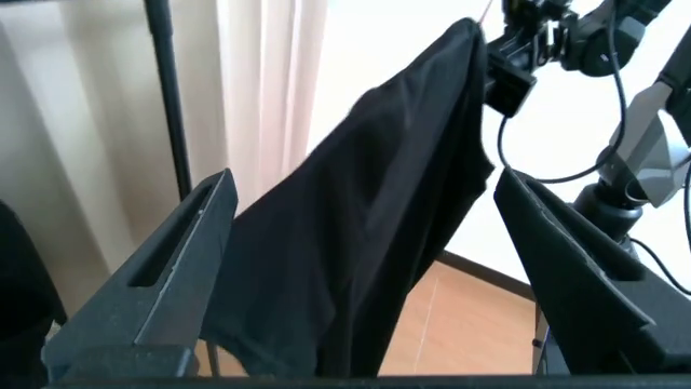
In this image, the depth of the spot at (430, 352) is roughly 52.0 inches.
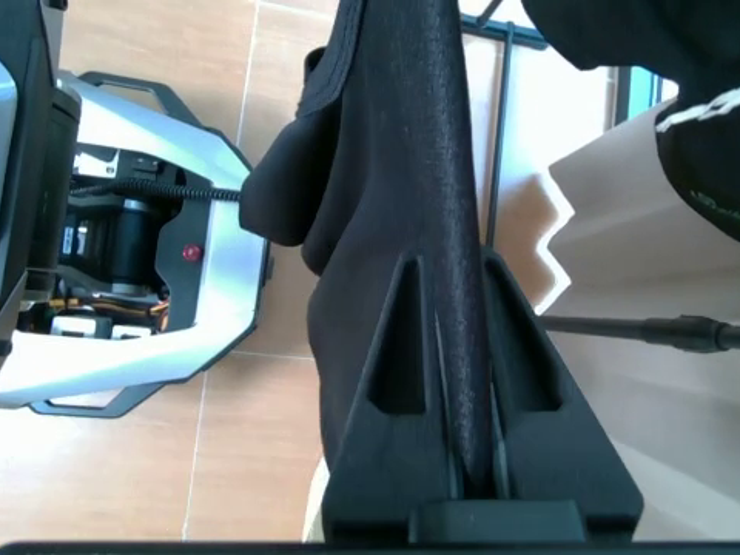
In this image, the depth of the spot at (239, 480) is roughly 44.5 inches.
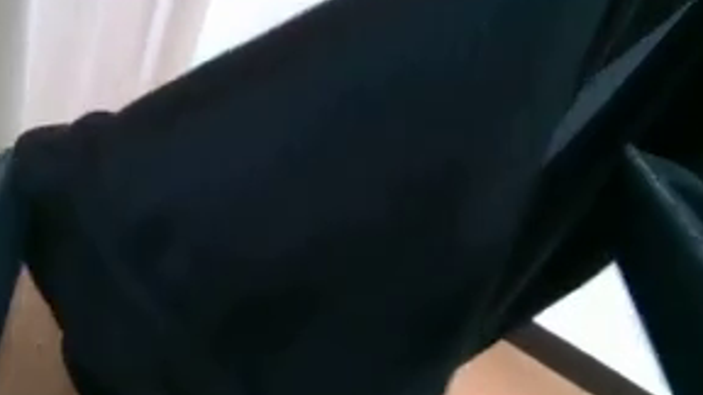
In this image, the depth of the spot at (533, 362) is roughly 65.5 inches.
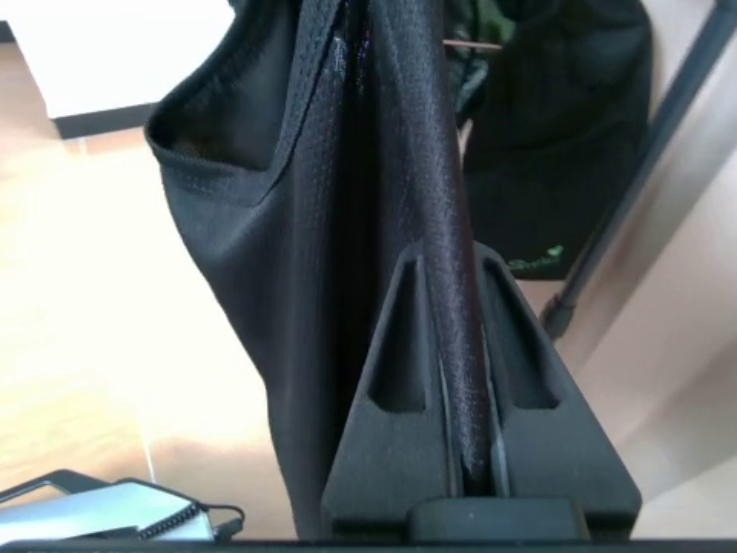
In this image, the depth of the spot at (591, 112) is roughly 24.3 inches.
